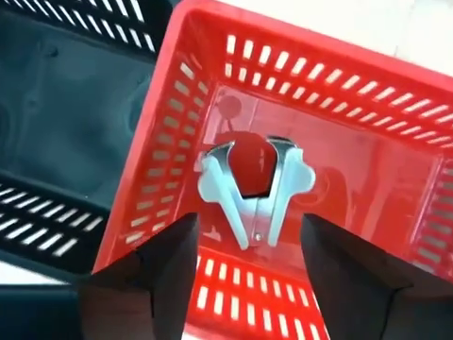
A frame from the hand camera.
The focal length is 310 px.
Is the black basket located at [32, 85] on the left or right of the gripper as seen in the photo?
1: right
2: left
Answer: 2
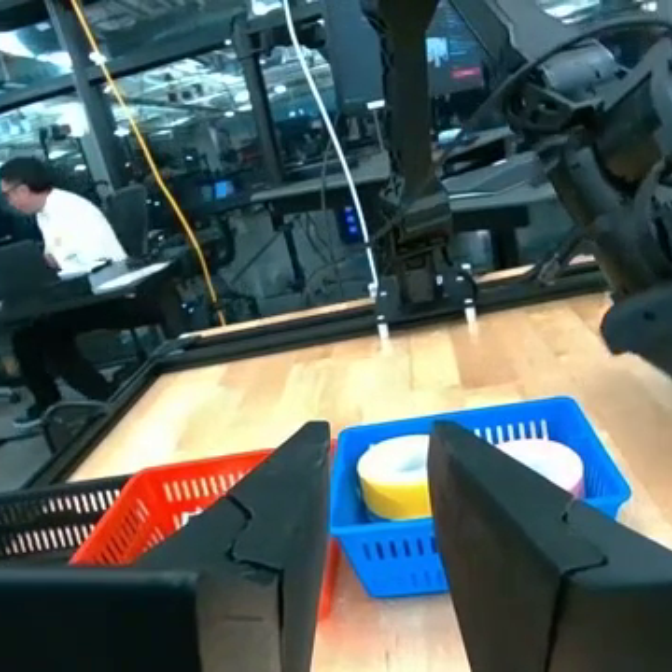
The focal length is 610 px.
Is the blue basket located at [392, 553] on the left or right of the gripper as seen in the photo?
1: left
2: right
Answer: 2
